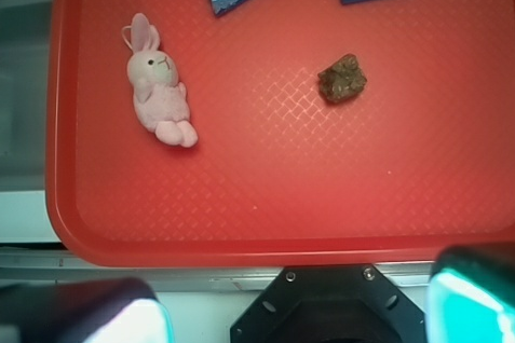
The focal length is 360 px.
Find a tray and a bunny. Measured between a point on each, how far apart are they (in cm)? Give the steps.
Tray: pixel (299, 213), depth ≈ 28.5 cm
Bunny: pixel (159, 96), depth ≈ 26.5 cm
Offset in the image plane ≈ 13.8 cm
Depth offset = 28.5 - 26.5 = 2.0 cm
Distance = √(offset in the image plane² + depth offset²) = √(13.8² + 2.0²) = 13.9 cm
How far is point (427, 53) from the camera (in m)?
0.295
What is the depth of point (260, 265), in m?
0.272
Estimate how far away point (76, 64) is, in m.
0.289
